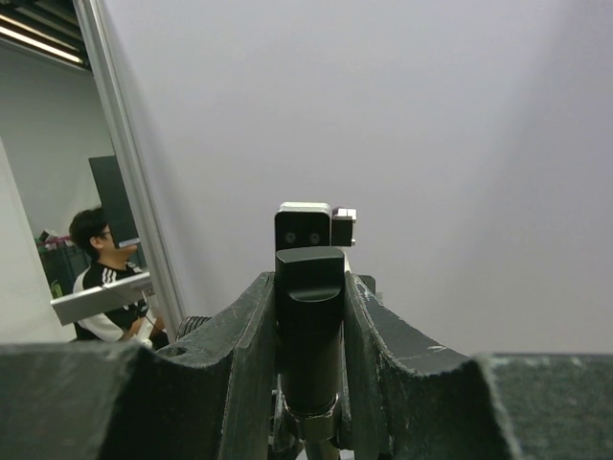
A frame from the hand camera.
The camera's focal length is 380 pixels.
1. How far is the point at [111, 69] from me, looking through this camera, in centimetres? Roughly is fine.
64 cm
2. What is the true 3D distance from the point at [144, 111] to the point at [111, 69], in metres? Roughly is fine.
0.09 m
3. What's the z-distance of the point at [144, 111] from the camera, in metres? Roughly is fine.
0.65 m
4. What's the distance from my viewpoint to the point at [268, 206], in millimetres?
645 mm
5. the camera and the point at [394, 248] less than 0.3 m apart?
No
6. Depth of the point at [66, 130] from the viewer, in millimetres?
2998 mm
